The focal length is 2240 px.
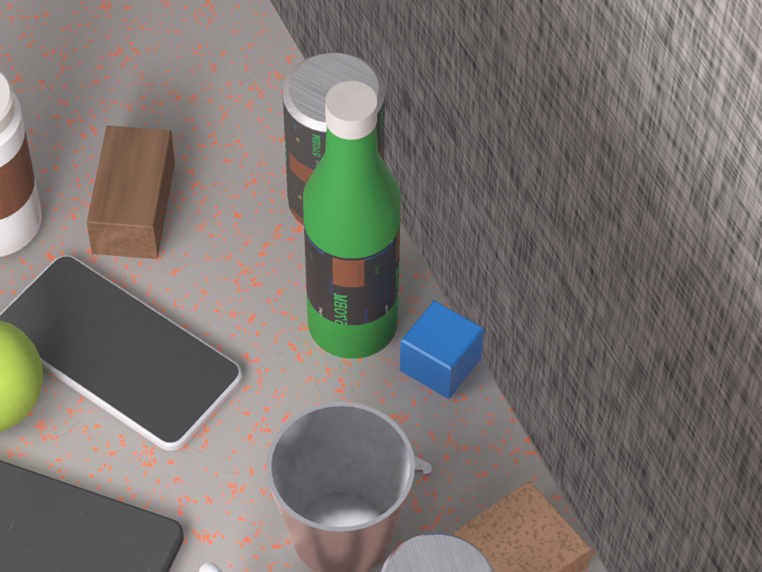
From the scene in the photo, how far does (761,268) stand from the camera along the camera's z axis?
165.5 cm

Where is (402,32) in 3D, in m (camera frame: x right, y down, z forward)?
(0.021, -0.256, 2.262)

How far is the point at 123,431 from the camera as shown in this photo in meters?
1.440

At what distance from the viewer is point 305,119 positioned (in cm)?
143.1

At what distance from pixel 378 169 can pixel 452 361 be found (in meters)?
0.152

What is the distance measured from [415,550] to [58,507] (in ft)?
0.893

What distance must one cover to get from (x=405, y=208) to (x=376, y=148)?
1155 mm

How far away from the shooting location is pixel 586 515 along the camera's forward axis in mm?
2273

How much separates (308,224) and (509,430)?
0.194 metres

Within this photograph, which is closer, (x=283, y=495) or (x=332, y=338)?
(x=283, y=495)

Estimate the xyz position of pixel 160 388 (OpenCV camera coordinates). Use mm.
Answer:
(-142, 66, 1449)

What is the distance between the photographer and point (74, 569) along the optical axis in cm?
137.1

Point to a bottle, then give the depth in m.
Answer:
(352, 232), 1.356 m

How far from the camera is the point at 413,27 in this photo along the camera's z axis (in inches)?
87.40

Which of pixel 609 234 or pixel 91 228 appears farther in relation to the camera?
pixel 609 234

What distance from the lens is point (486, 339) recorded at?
237.4 cm

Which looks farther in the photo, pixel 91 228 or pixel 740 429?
pixel 740 429

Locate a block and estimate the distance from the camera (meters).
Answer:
(131, 192), 1.501 meters

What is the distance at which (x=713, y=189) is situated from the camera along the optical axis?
1.685 metres
